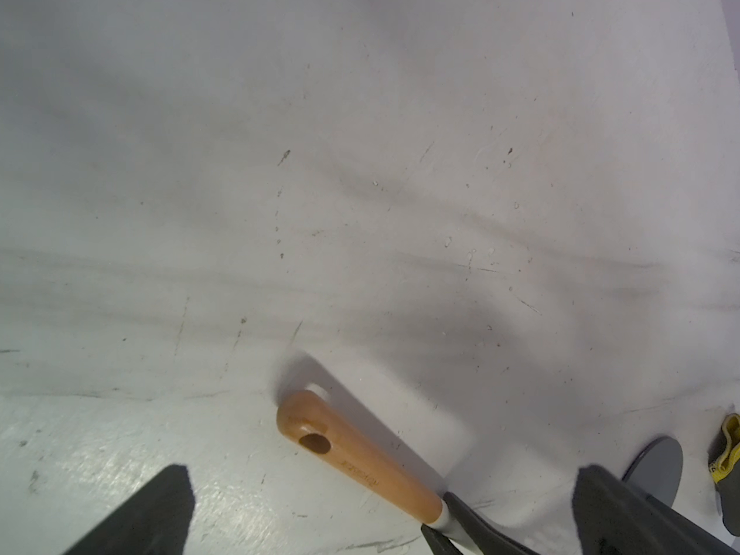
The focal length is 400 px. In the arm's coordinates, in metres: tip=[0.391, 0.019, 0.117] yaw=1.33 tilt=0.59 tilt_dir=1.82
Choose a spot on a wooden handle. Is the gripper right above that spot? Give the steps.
Wooden handle: at (310, 422)
Going straight down, the gripper lands at: (278, 343)
Gap right in the image ≈ 0.010 m
Gap up in the image ≈ -0.034 m
Image right, in the arm's axes = (cos(yaw), sin(yaw)) = (cos(1.33), sin(1.33)) = (0.238, 0.971)
Image up, in the arm's axes = (-sin(yaw), cos(yaw)) = (-0.971, 0.238)
Move = gap right × image right + gap up × image up = 0.010 × (0.238, 0.971) + (-0.034) × (-0.971, 0.238) = (0.035, 0.002) m
Target = tip + move = (0.391, 0.019) + (0.035, 0.002) = (0.426, 0.021) m
Length of the move = √(0.035² + 0.002²) = 0.035 m
Lined up (within 0.02 m)? 0.035 ≥ 0.02, so no
